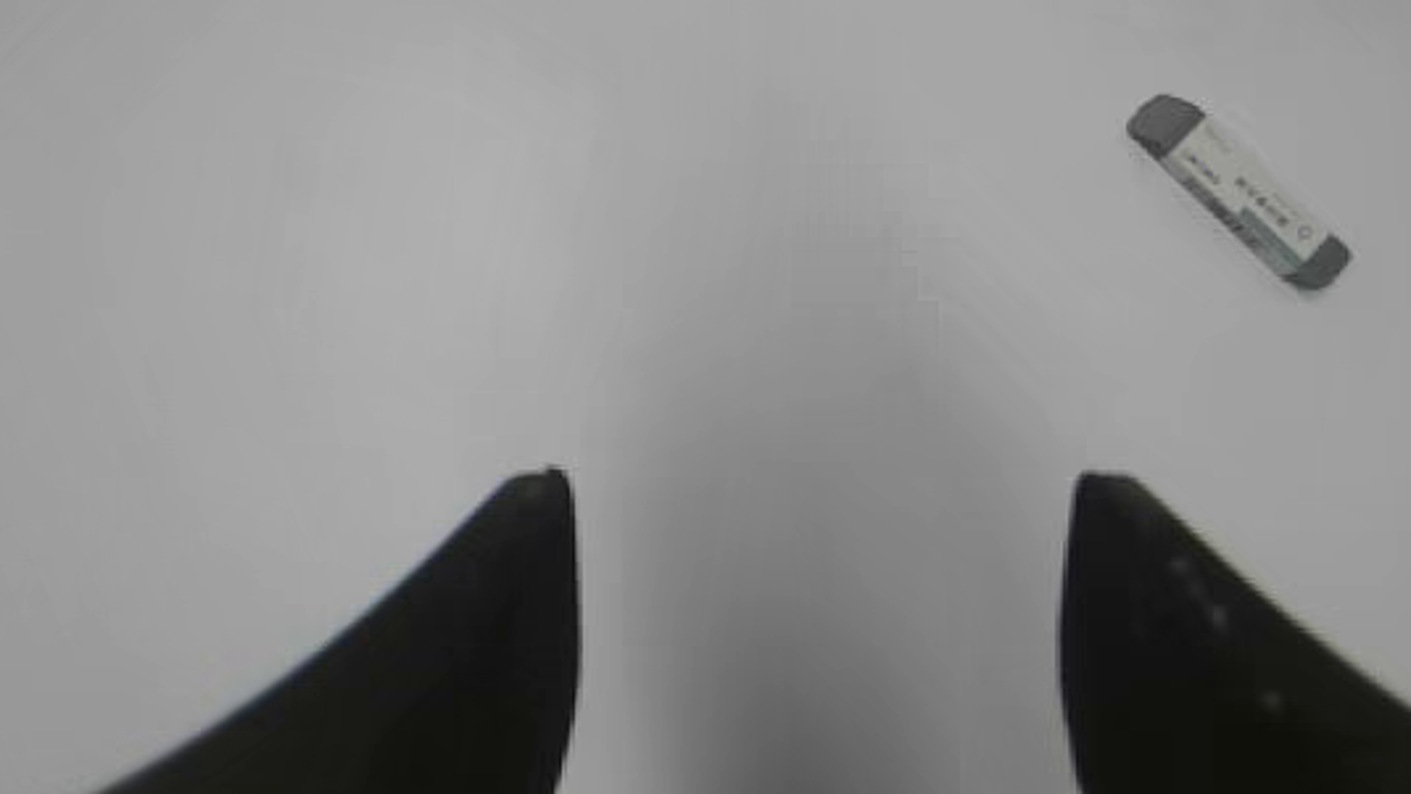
1. Actual length of the eraser at 1174,133, please. [mm]
66 millimeters.
2. will need to grip the eraser at 1174,133, how wide is it
[mm]
18 millimeters.
